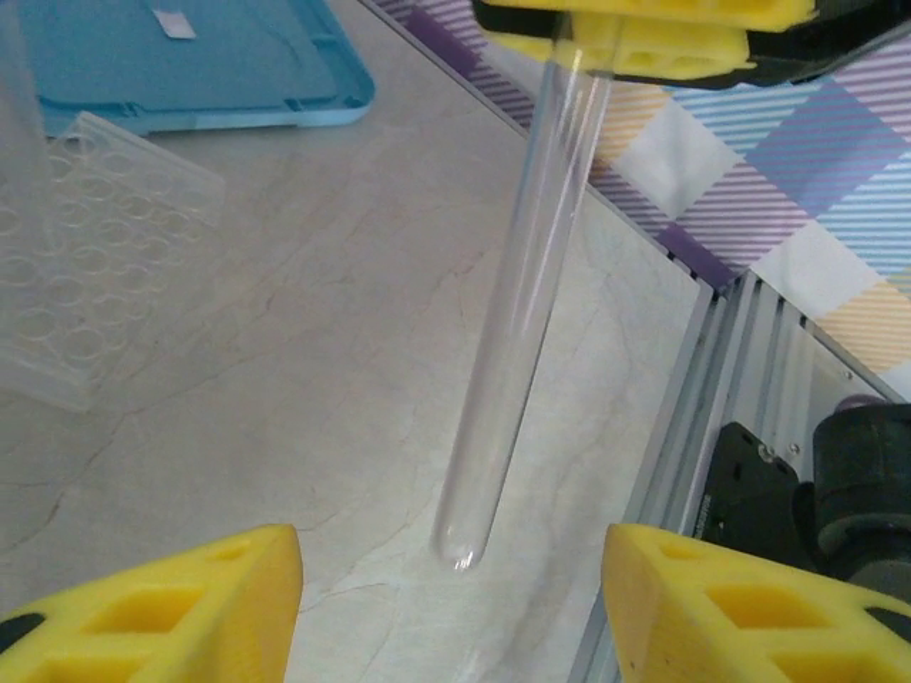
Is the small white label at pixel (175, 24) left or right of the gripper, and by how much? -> 0.184 m left.
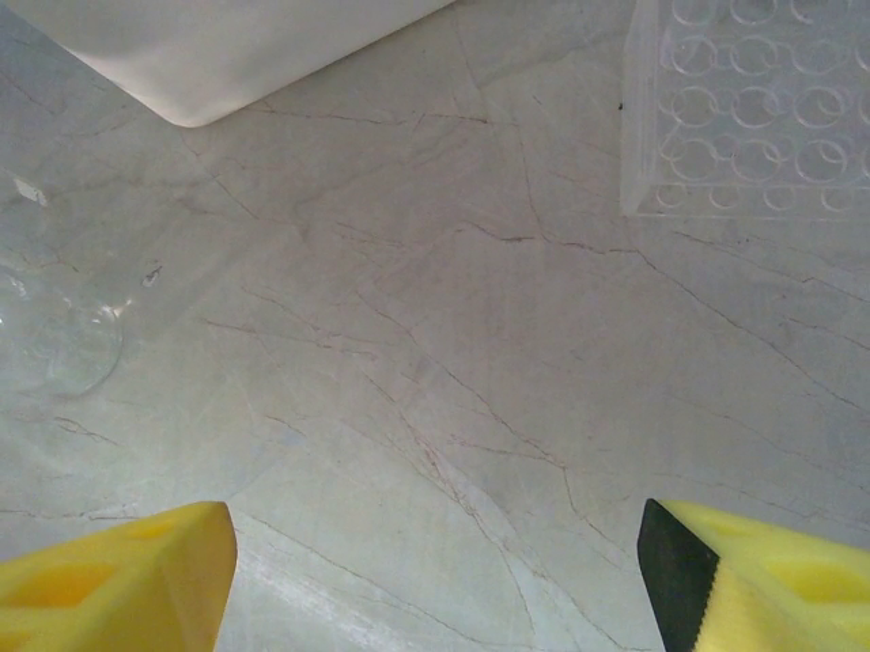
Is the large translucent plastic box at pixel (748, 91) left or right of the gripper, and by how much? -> 0.106 m right.
